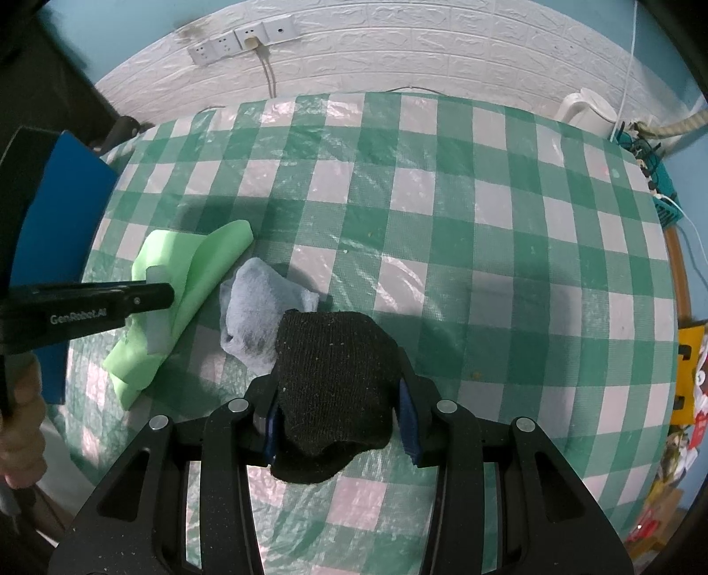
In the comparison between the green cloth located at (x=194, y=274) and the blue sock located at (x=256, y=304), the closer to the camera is the blue sock.
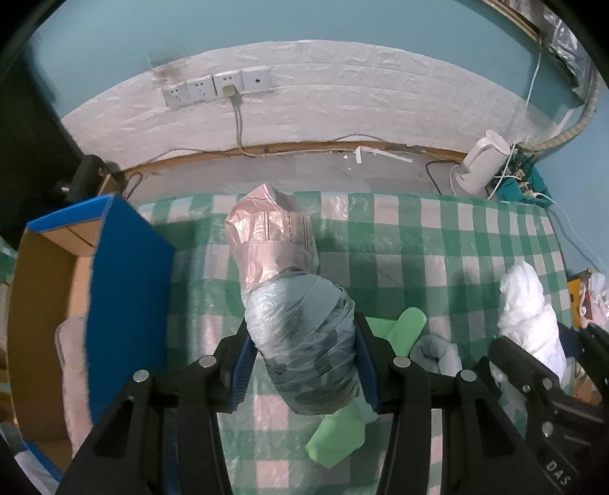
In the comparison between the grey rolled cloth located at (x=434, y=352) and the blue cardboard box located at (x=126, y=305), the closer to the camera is the blue cardboard box.
